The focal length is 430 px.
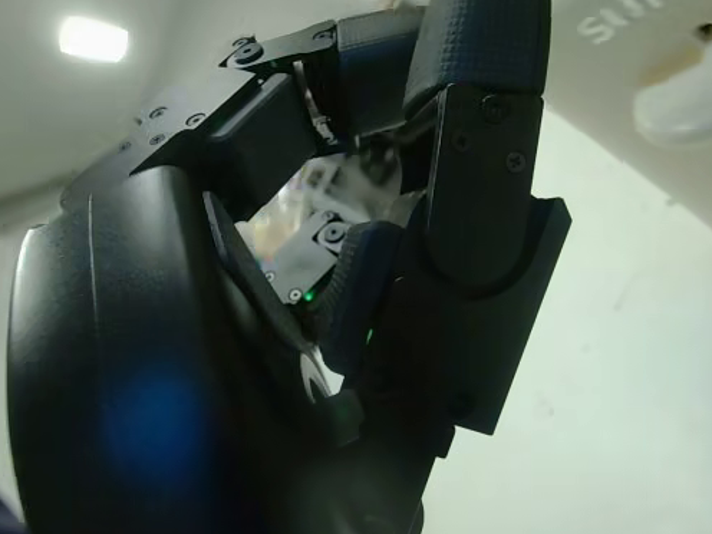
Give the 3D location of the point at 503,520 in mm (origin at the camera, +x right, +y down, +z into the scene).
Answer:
(81, 140, 235)

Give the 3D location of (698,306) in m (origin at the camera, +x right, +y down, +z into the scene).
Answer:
(0.155, 0.018, 0.198)

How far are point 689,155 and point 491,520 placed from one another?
0.21 m

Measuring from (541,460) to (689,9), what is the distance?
214 mm

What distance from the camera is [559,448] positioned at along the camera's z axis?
226 millimetres

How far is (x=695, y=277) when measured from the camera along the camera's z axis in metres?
0.21

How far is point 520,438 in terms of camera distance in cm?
25.1

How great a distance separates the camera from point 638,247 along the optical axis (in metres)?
0.24

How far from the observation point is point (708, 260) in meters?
0.20

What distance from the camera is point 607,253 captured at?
0.26m

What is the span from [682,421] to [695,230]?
0.313 feet

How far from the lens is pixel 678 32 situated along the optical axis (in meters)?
0.10

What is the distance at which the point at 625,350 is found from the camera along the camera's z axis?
221 mm

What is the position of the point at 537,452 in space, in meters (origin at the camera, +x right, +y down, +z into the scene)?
(0.100, 0.103, 0.236)

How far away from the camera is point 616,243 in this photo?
25.9cm

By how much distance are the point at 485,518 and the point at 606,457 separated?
83mm

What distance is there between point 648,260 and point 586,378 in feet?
0.23

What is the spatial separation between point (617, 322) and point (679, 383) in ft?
0.16
